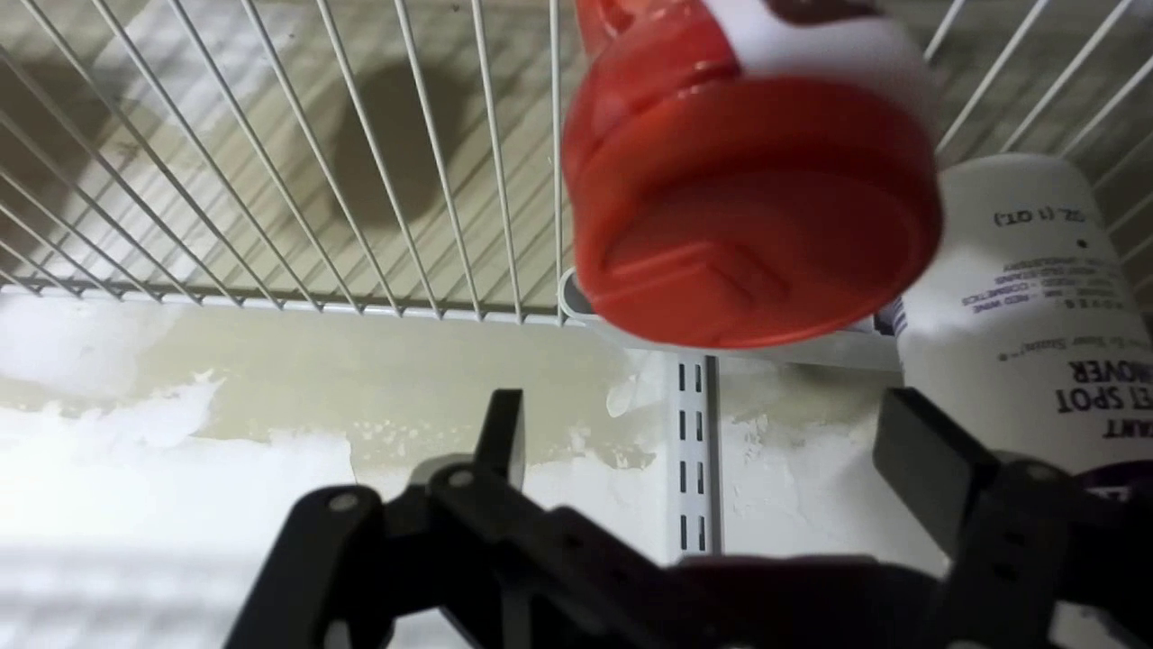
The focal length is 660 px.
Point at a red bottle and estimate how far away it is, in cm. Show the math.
Location: (750, 169)
Edges: (564, 173), (935, 173)
Size in the image = 935 - 564 = 371 px
True size ≈ 5.8 cm
Distance = focal length × true size / size in the image = 660 × 5.8 / 371 = 10.3 cm
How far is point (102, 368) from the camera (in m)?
0.406
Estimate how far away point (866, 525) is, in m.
0.374
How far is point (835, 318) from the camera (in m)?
0.128
